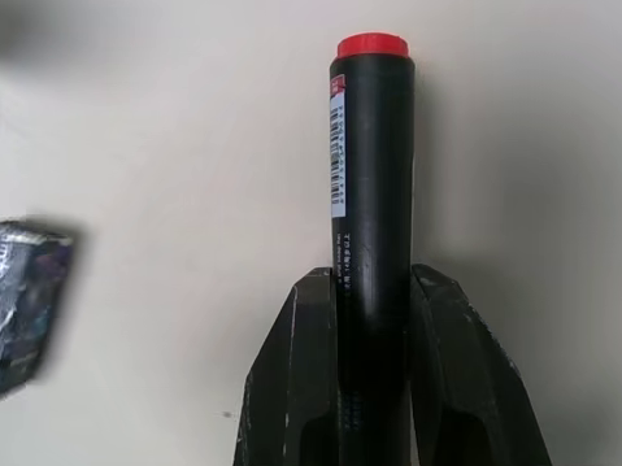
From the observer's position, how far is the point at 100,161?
0.455ft

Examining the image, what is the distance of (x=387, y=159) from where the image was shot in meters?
0.110

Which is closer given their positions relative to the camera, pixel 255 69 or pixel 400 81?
pixel 400 81

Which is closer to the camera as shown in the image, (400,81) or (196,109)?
(400,81)

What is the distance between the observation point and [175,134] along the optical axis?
0.453ft

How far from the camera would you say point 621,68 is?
5.37 inches

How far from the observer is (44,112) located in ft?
0.456

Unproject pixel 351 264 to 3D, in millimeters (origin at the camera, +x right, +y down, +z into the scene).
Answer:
(9, 7, 112)

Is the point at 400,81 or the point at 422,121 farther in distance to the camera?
the point at 422,121

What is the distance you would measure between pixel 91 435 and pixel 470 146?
13.0 cm

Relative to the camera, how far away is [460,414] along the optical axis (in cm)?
7.8

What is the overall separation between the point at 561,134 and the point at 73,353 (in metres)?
0.145

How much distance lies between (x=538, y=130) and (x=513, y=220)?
0.082ft

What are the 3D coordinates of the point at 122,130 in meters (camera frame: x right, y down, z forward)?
(-0.050, -0.027, 0.138)

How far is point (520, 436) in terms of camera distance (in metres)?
0.073

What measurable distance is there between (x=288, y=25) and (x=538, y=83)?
6.9 cm

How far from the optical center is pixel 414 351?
105 mm

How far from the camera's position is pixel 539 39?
0.448ft

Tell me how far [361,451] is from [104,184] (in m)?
0.094

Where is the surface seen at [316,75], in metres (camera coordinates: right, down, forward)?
(0.001, -0.042, 0.138)
